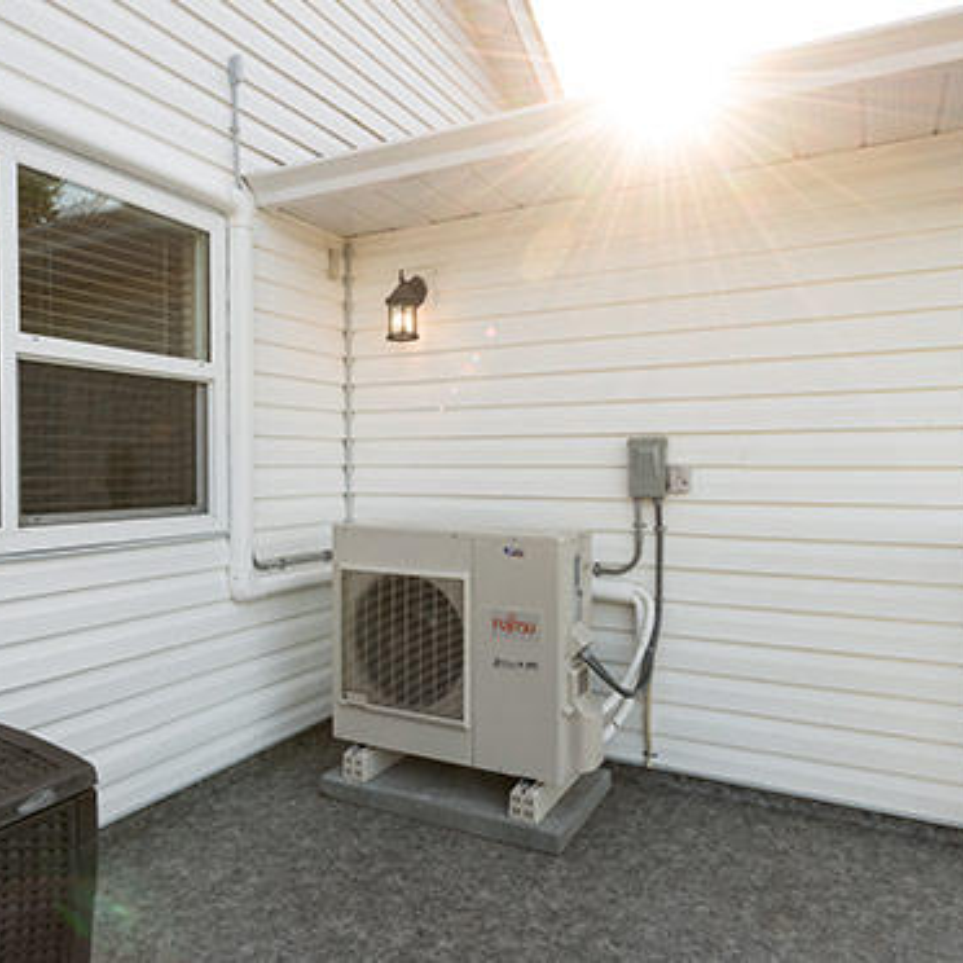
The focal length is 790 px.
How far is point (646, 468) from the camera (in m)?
3.06
